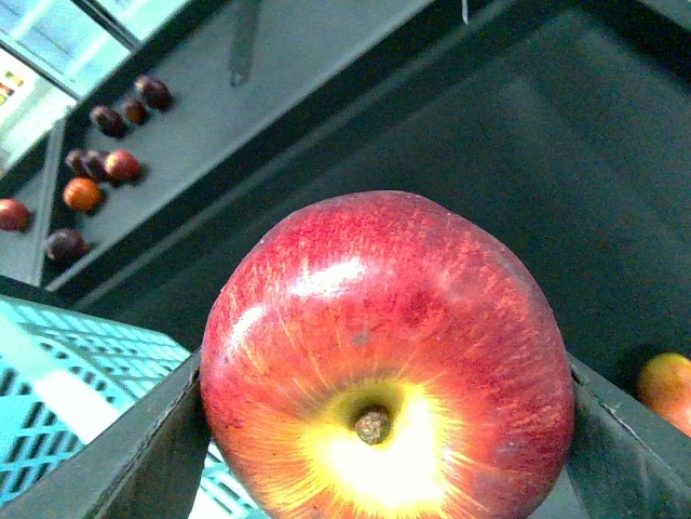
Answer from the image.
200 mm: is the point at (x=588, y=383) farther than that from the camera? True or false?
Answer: false
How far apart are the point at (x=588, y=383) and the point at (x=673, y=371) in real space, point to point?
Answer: 391 mm
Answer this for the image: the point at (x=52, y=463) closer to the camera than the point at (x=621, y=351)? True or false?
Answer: true
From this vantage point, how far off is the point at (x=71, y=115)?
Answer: 1351 mm
